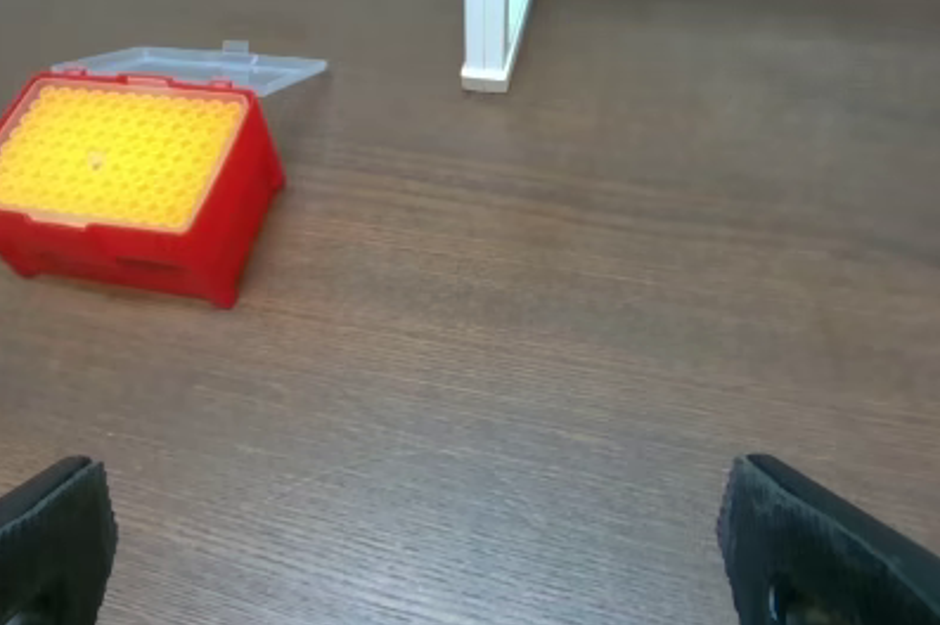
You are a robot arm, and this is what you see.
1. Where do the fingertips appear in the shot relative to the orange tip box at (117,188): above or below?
below
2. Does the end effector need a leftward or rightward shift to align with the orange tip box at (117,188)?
left
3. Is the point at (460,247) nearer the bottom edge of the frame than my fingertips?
no
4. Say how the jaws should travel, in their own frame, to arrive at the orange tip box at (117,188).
left 13.5 cm, down 7.1 cm, forward 23.1 cm
